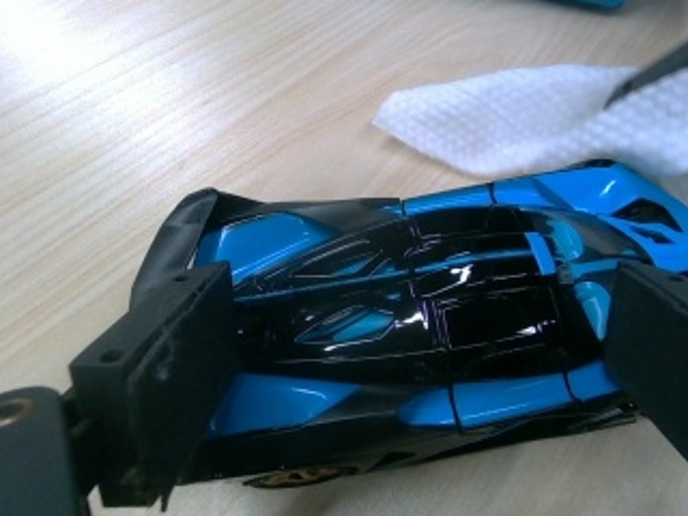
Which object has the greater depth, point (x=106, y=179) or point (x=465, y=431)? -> point (x=106, y=179)
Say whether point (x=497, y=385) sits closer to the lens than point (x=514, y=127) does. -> yes
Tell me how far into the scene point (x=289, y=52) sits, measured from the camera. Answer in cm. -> 21.3 centimeters
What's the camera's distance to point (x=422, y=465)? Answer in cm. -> 11.2 centimeters
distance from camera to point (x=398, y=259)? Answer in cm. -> 9.5 centimeters
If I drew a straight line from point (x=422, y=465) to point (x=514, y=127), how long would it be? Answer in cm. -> 11.4 centimeters
